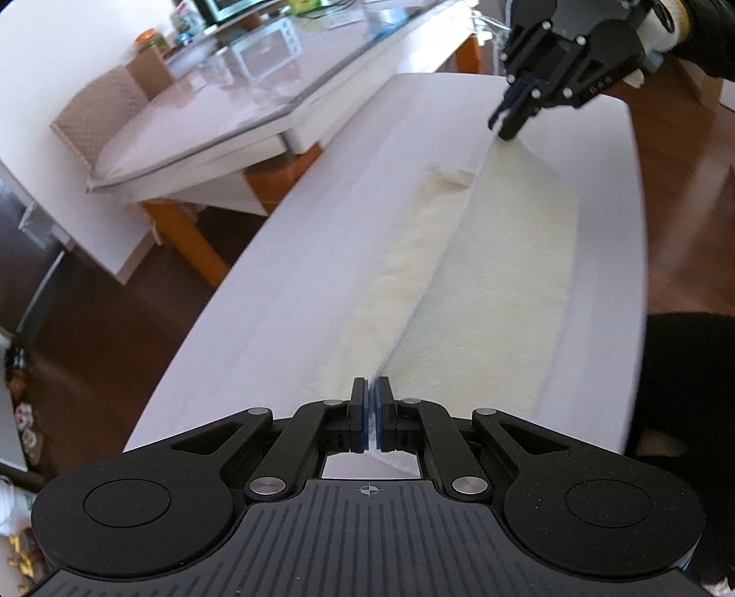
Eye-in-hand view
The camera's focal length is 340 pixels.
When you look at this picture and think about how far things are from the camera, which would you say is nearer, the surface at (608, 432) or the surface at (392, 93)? Should be the surface at (608, 432).
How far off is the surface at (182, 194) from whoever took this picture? Looks like 56.0 cm.
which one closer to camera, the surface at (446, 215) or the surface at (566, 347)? The surface at (566, 347) is nearer the lens.
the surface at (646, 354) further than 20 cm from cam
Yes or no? yes
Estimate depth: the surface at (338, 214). Close to 33.9 cm.
